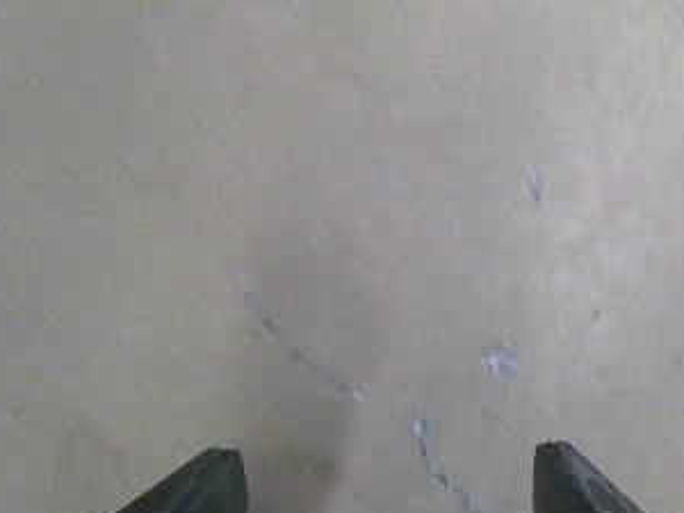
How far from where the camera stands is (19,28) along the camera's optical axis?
0.179 metres

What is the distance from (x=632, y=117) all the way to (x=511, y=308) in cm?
4.8

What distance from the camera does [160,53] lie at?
18.3 centimetres

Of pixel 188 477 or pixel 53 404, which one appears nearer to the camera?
pixel 188 477

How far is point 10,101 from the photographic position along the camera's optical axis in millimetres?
179

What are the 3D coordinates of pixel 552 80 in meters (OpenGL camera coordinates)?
(0.043, 0.036, -0.198)

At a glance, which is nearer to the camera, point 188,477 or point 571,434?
point 188,477

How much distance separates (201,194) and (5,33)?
0.043 meters

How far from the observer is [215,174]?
0.185 metres

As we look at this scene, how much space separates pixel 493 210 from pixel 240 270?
5.1 cm

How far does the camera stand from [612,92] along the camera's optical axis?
0.200m

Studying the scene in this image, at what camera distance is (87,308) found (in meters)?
0.181

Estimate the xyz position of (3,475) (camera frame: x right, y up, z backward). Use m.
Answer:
(-0.060, -0.039, -0.178)

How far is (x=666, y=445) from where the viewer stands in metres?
0.203

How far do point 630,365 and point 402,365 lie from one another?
0.050 meters

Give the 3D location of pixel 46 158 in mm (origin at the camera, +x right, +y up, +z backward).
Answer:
(-52, 17, -180)

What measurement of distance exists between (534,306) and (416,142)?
0.041 m

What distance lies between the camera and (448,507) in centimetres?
19.4

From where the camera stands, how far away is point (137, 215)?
0.183 meters

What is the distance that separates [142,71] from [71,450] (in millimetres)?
69
